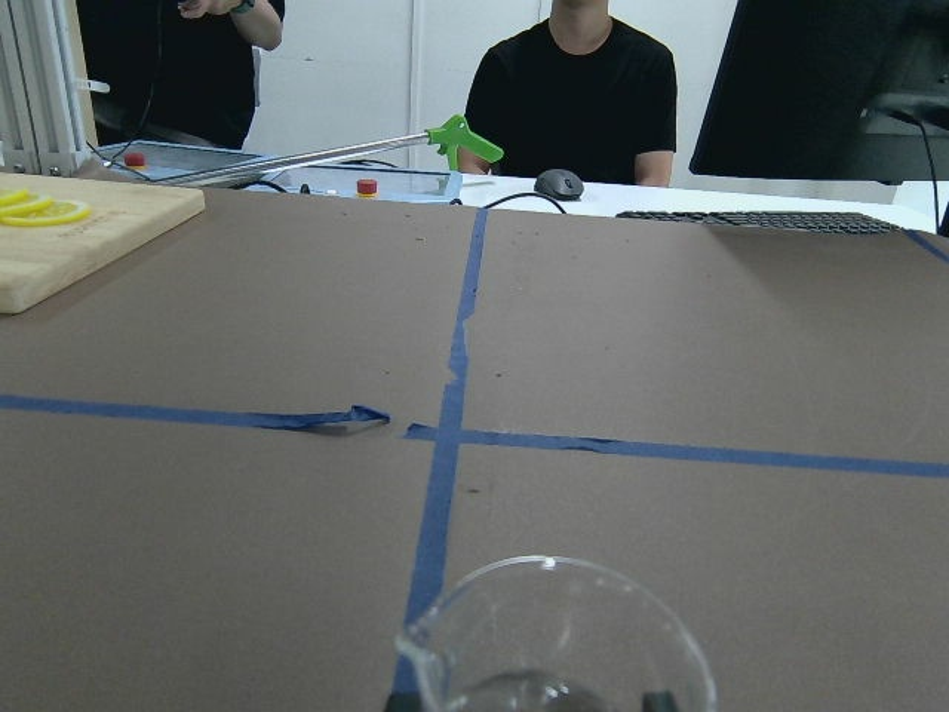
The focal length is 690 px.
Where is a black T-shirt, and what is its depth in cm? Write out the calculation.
Position in the image: (579, 111)
Opposite edges: (467, 101), (675, 101)
Size in pixels = 675 - 467 = 208 px
Actual size ≈ 46.7 cm
Distance = focal length · actual size / size in pixels = 690 · 46.7 / 208 = 154.9 cm
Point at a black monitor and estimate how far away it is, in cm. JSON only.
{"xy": [816, 80], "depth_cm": 67.0}
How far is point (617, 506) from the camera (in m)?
0.256
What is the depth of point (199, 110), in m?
1.519
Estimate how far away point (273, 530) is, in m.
0.232
